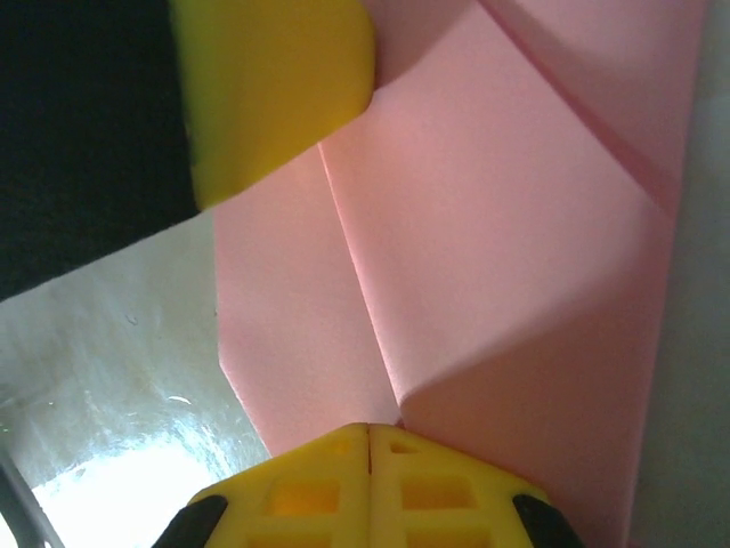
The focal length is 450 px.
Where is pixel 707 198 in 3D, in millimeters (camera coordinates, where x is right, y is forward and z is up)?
(42, 54, 10)

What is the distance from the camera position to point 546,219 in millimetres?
65

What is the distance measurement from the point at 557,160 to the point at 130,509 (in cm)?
20.2

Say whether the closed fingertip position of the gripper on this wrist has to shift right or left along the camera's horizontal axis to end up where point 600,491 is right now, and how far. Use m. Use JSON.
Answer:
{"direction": "right", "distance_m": 0.035}

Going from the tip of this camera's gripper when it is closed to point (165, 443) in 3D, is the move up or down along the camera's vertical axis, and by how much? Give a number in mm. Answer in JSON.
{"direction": "down", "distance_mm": 20}

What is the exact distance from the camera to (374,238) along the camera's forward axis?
3.28 inches

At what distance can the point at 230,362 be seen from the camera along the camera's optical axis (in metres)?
0.119

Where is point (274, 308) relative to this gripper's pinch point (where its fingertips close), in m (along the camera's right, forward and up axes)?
(-0.022, 0.011, 0.028)

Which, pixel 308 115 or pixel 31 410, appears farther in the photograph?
pixel 31 410

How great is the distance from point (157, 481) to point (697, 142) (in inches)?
7.05

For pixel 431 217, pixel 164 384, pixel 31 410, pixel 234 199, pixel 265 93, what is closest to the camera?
pixel 265 93

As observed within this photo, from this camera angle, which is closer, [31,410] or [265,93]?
[265,93]

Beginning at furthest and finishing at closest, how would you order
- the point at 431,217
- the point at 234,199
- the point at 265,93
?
the point at 234,199 → the point at 431,217 → the point at 265,93

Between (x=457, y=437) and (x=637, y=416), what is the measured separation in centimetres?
2.9

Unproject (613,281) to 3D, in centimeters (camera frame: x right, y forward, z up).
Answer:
(3.4, 6.1, 0.0)

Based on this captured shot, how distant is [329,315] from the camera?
0.094 meters

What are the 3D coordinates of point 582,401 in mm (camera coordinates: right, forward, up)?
(32, 65, -18)

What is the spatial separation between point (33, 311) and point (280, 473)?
0.632ft

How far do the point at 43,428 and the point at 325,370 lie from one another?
20.9cm

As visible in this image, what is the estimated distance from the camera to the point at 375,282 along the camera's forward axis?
0.275 feet

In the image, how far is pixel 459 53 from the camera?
6.8 cm

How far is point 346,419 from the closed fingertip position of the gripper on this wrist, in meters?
0.008

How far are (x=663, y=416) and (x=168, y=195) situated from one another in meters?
0.071

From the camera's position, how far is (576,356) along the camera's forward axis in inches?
2.55

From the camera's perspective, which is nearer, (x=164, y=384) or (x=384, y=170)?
(x=384, y=170)

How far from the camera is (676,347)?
0.193ft

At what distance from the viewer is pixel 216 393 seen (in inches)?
4.97
